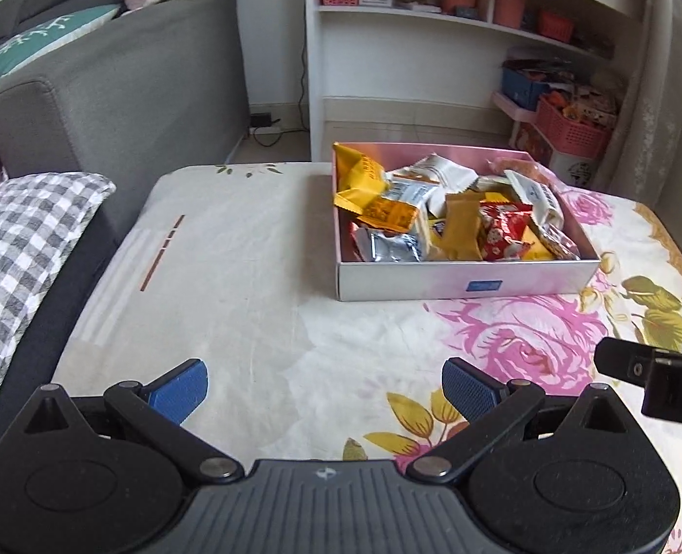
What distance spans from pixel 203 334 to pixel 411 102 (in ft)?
3.831

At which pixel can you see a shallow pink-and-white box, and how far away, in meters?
(464, 282), 0.289 meters

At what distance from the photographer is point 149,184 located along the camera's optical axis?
548 mm

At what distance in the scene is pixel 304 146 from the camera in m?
1.097

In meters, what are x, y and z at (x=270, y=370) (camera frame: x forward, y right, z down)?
(0.263, -0.053, 0.070)

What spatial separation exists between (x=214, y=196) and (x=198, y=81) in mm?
467

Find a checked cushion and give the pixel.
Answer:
[1, 248]

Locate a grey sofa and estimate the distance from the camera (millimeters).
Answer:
(123, 92), 423 millimeters

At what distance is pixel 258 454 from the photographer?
0.720ft

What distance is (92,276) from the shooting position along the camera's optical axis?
15.53 inches

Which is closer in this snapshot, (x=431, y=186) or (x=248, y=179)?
(x=431, y=186)

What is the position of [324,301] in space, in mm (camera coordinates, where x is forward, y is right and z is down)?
(307, -14, 20)

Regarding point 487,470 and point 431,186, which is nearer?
point 487,470

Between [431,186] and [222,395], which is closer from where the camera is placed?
[222,395]

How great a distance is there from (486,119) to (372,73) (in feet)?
1.494

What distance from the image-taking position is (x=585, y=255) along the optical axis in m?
0.300

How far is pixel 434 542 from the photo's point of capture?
0.138 feet

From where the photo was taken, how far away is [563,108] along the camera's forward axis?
0.781 metres

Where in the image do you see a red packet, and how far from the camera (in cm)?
(503, 233), 27.3 cm

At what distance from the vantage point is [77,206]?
32.6 centimetres

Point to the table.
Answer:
[230,287]

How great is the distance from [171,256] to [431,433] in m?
0.287
